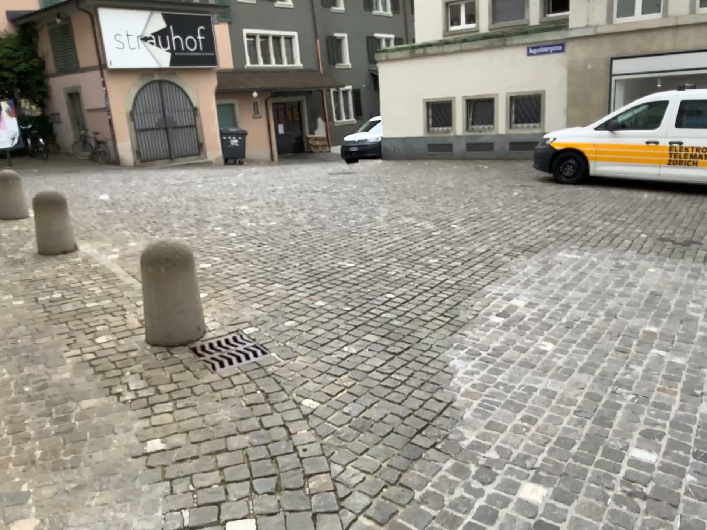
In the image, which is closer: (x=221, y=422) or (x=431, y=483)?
(x=431, y=483)

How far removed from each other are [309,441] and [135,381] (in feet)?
4.01

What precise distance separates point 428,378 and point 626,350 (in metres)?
1.45

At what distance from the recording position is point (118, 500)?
2301mm

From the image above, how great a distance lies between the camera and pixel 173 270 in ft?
12.5

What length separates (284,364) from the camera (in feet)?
11.5

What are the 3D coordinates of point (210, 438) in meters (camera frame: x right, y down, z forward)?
(-0.64, 0.81, 2.73)

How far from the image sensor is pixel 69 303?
4691mm

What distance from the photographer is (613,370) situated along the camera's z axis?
3518 mm

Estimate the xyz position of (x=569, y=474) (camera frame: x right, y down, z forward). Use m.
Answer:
(0.94, 0.89, 2.49)

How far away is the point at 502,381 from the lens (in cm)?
333

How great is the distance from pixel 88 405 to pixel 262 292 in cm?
193

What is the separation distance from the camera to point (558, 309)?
4648mm

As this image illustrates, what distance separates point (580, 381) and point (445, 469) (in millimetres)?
1267

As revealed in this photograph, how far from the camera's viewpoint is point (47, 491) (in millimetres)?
2352

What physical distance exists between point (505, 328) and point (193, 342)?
2163 millimetres

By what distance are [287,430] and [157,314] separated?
4.80 feet

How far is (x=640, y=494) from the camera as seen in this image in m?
2.39

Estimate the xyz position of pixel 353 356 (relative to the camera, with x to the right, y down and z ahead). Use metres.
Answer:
(0.04, 0.56, 3.62)
